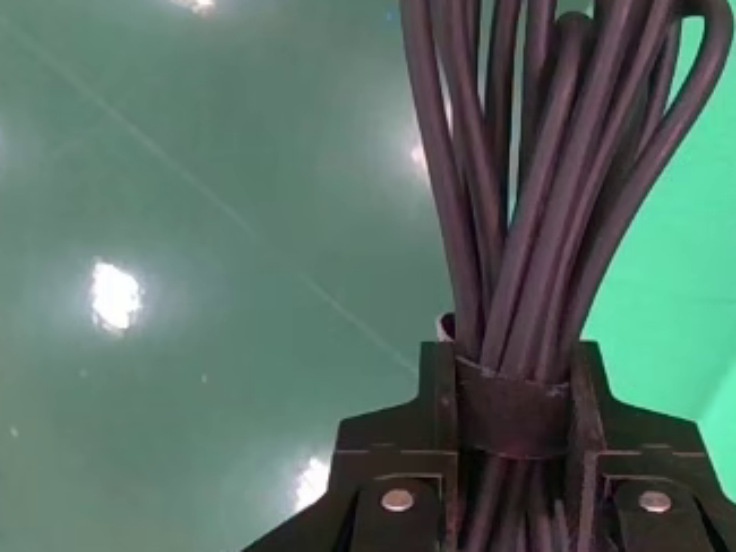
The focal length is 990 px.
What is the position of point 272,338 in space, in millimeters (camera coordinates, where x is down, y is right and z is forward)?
(34, -49, 521)

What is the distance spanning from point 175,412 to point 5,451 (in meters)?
0.238

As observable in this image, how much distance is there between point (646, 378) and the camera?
14.51 inches

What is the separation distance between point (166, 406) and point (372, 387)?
0.176m

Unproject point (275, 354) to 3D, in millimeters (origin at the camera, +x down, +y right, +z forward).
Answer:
(42, -47, 521)

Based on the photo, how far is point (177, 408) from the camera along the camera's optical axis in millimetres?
589

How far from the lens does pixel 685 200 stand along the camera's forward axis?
352 millimetres

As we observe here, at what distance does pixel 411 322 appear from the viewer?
451 mm

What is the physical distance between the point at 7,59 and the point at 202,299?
0.235m

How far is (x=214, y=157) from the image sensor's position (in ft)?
1.760

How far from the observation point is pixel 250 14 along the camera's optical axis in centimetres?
50.4

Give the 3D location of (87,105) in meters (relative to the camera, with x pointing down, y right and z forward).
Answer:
(-0.100, -0.165, 0.614)

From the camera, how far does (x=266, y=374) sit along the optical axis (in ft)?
1.734

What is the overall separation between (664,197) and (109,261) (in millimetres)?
373

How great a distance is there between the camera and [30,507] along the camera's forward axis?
2.429 ft

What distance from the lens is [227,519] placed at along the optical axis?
0.570 metres
